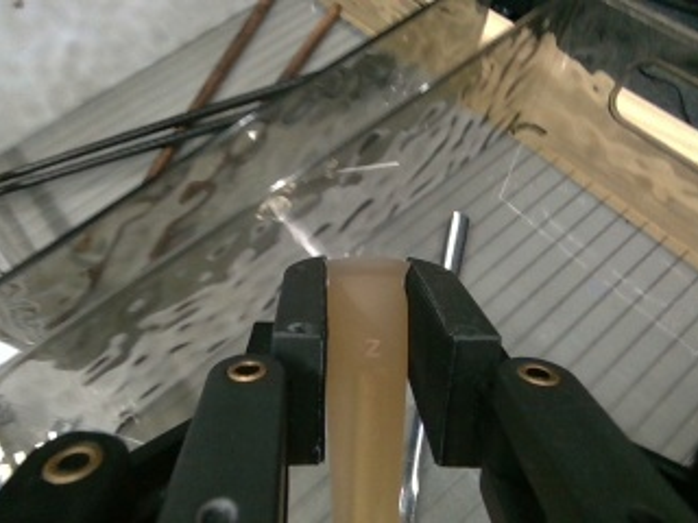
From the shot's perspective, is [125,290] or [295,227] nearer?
[125,290]

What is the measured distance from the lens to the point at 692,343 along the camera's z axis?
0.20m

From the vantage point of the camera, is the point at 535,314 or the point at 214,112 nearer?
the point at 535,314

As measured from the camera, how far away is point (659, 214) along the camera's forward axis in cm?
22.5

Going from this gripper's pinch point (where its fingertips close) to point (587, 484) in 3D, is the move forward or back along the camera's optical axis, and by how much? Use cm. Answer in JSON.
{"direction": "back", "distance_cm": 6.3}

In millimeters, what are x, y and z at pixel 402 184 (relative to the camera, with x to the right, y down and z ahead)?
(23, -35, 214)

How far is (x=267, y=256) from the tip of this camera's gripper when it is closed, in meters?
0.07

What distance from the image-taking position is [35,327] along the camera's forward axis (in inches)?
6.26

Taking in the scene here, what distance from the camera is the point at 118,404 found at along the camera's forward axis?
0.576 ft

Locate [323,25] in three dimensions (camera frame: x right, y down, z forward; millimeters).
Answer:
(-16, -148, 294)

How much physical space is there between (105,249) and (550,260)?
186mm

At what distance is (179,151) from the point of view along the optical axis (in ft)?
0.83

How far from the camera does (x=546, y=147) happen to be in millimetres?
250

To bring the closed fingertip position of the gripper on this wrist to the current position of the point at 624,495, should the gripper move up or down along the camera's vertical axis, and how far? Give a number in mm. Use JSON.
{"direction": "down", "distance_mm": 17}

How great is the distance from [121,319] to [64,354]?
0.02 m

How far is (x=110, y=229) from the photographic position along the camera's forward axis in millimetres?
152

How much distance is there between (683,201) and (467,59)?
0.12m

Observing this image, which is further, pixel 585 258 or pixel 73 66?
pixel 73 66

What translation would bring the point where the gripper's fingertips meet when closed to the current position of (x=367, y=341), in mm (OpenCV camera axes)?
(2, 8, -26)

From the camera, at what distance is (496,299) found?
0.21 m

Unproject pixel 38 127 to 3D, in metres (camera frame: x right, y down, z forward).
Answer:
(-0.182, -0.079, 0.265)

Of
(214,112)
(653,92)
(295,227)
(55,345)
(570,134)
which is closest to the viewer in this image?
(55,345)

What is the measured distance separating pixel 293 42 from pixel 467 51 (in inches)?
4.41

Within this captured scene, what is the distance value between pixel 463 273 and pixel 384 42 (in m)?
0.10

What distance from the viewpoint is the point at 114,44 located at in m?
0.27

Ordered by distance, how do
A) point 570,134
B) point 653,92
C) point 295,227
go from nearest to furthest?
point 295,227, point 653,92, point 570,134

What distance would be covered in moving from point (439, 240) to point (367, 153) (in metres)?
0.07
